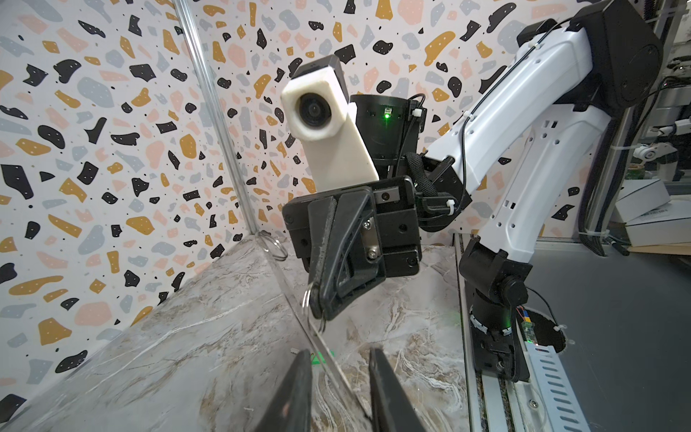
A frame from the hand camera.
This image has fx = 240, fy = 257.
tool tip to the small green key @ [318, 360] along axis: 214 mm
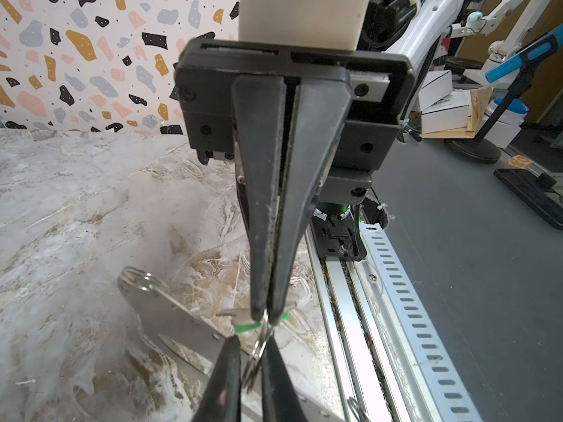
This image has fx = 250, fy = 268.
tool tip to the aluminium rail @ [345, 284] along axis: 198 mm
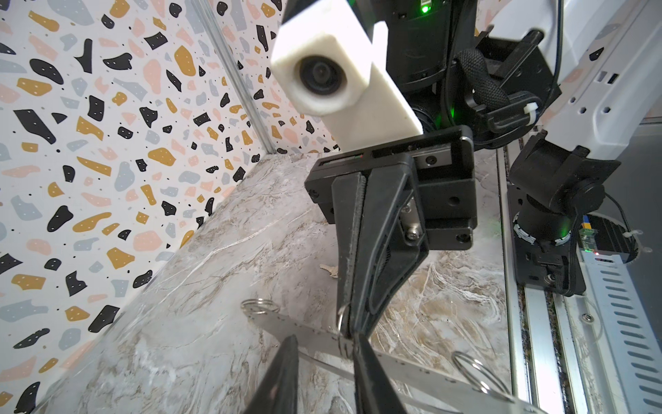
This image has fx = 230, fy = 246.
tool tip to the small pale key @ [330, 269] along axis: 287 mm
